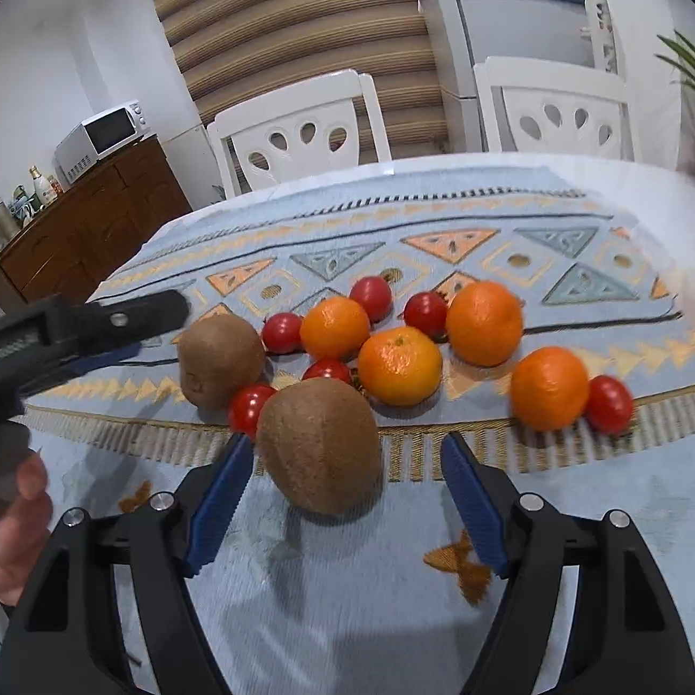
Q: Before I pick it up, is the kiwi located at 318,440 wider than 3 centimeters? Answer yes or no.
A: yes
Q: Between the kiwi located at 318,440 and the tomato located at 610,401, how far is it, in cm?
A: 13.6 centimeters
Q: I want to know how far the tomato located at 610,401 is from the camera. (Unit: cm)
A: 11.7 centimeters
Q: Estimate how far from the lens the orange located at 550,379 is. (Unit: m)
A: 0.124 meters
